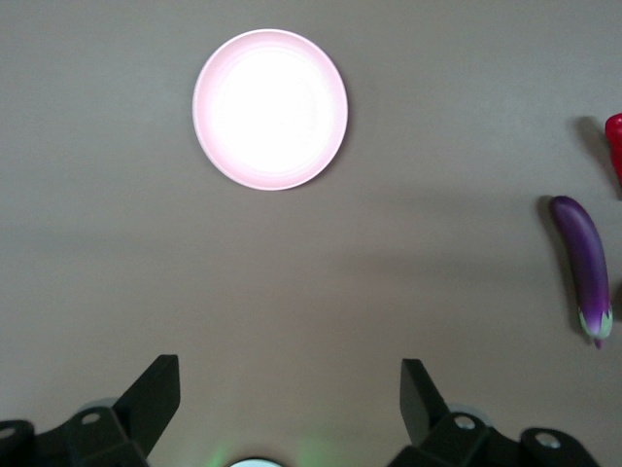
The spot at (200, 196) appears at a camera distance of 0.533 meters.
The distance of the spot at (139, 207) from the spot at (100, 389) is about 0.321 meters.
Looking at the spot at (420, 102) and the spot at (456, 330), the camera sits closer to the spot at (420, 102).
The scene depth at the spot at (28, 77) is 0.501 meters.
From where the picture was taken, the spot at (29, 202) is about 0.543 meters away.
The distance from the spot at (200, 196) to the spot at (420, 102) is 0.326 meters.
